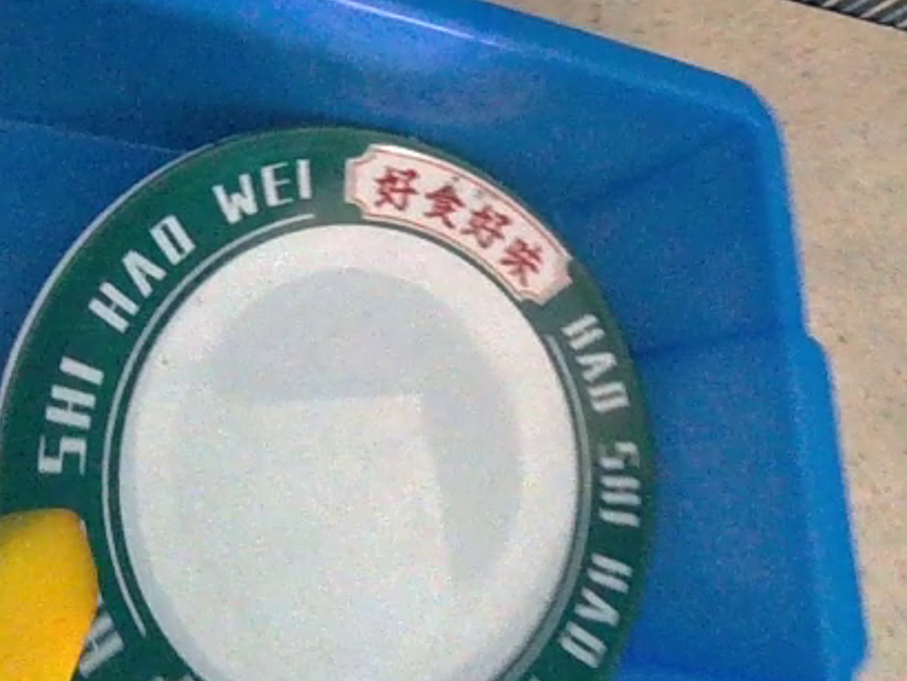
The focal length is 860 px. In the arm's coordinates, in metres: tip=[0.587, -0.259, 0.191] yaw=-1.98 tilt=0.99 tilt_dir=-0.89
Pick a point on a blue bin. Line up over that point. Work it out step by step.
Blue bin: at (25, 32)
Where the gripper would land: (178, 561)
Error right in the image ≈ -0.055 m
Error up in the image ≈ 0.108 m
Image right, in the arm's axes = (cos(yaw), sin(yaw)) = (cos(-1.98), sin(-1.98)) = (-0.398, -0.917)
Image up, in the arm's axes = (-sin(yaw), cos(yaw)) = (0.917, -0.398)
Move = error right × image right + error up × image up = -0.055 × (-0.398, -0.917) + 0.108 × (0.917, -0.398) = (0.121, 0.007) m
New position = tip + move = (0.587, -0.259) + (0.121, 0.007) = (0.708, -0.252) m
Distance to move = √(0.121² + 0.007²) = 0.121 m
Lined up to begin with (within 0.02 m)? 0.121 ≥ 0.02, so no
